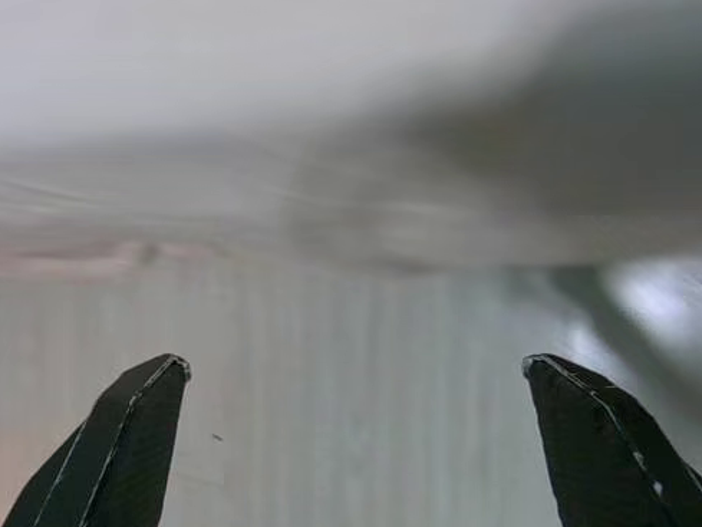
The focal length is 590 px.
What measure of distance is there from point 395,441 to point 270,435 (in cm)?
15.2

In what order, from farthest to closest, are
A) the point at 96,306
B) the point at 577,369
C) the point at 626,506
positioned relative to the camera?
the point at 96,306
the point at 577,369
the point at 626,506

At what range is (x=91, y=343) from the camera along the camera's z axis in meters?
0.779

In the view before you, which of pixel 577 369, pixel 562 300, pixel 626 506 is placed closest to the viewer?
pixel 626 506

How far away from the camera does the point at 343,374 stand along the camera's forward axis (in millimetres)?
623

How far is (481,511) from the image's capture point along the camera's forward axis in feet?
1.803

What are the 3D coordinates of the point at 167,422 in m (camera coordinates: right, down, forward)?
(-0.032, 0.028, 0.098)

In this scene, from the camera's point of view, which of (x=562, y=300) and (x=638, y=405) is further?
(x=562, y=300)

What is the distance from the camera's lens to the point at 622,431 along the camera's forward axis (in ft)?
0.274

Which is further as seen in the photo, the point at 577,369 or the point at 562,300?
the point at 562,300

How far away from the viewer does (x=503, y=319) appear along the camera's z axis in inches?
21.67

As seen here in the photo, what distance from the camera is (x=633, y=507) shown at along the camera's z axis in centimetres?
7.7

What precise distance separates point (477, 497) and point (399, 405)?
0.113m

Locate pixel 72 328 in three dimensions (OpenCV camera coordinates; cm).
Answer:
(-39.2, 9.1, 79.4)

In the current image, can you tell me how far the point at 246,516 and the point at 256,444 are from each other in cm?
8.9

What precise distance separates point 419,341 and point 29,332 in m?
0.596

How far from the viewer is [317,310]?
631mm

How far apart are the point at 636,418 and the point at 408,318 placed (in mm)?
511

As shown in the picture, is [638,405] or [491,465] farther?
[491,465]

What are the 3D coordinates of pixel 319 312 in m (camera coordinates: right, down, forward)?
(-0.035, 0.053, 0.631)

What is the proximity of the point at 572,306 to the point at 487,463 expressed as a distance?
0.167m

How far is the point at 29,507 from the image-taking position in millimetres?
67

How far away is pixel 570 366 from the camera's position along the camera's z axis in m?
0.105
